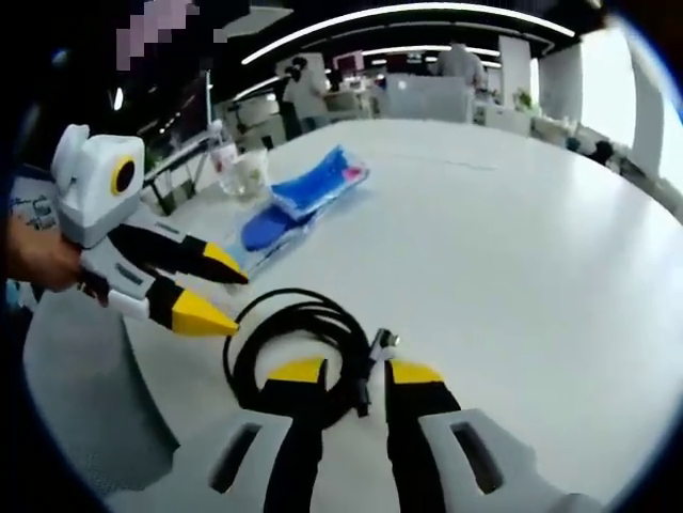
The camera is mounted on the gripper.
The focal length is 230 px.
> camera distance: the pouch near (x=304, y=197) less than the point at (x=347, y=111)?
yes
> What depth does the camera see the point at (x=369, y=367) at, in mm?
133
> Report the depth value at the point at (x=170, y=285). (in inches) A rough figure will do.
4
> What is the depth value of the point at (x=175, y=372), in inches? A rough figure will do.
6
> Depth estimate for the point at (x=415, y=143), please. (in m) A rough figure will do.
0.53
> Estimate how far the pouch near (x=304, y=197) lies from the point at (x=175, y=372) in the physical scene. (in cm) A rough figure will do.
26
